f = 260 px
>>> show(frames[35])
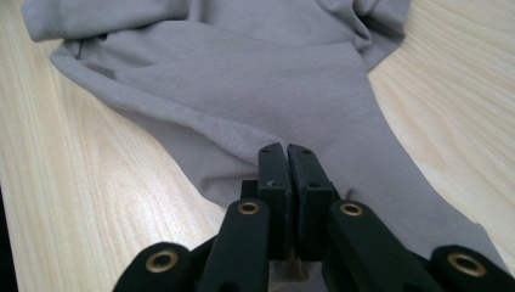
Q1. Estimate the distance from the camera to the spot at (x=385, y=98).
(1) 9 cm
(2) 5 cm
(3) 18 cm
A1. (3) 18 cm

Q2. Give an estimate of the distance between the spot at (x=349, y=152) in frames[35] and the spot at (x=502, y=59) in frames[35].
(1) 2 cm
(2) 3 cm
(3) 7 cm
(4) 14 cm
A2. (4) 14 cm

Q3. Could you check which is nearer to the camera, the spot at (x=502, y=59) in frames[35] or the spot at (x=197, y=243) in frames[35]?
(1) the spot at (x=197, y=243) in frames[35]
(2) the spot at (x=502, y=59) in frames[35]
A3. (1) the spot at (x=197, y=243) in frames[35]

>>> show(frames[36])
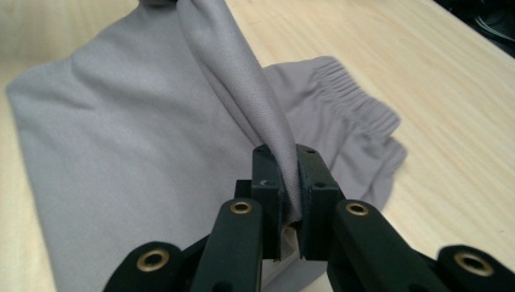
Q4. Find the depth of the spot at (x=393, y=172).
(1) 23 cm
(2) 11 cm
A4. (1) 23 cm

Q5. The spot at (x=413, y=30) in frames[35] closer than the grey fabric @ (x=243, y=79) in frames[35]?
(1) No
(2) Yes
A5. (1) No

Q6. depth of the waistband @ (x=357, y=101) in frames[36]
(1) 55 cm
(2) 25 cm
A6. (2) 25 cm

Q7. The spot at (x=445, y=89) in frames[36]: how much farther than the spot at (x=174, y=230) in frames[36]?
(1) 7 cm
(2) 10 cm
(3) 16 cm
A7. (2) 10 cm

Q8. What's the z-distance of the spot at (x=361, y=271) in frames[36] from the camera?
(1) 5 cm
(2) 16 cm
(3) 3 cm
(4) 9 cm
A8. (1) 5 cm

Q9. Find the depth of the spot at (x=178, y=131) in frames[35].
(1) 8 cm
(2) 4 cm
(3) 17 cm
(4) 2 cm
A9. (3) 17 cm

